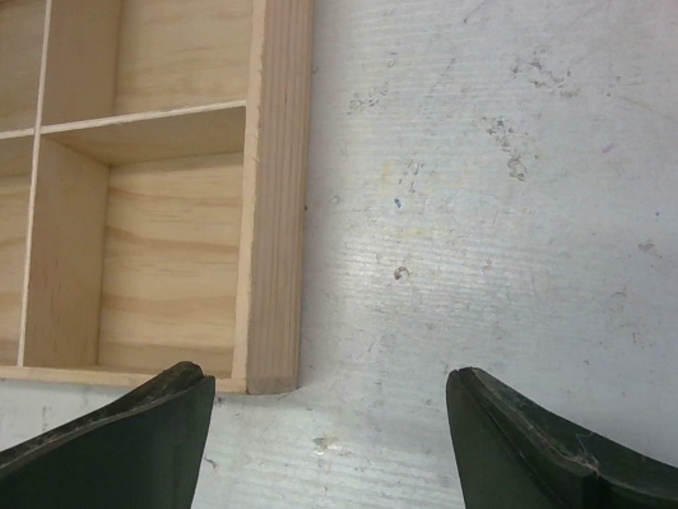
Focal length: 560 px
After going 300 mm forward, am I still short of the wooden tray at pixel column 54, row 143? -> no
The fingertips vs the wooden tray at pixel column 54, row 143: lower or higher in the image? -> lower
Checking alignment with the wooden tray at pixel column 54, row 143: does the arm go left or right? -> left
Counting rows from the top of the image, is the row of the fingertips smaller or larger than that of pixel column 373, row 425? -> smaller
